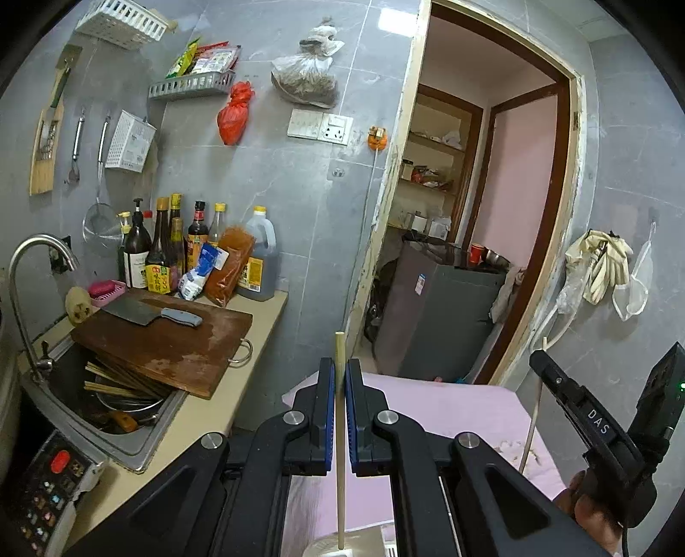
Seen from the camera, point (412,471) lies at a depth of 5.3 centimetres.
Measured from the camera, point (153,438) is 26.0 centimetres away.
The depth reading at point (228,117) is 52.7 centimetres.
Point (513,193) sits 124.0 centimetres from the camera.
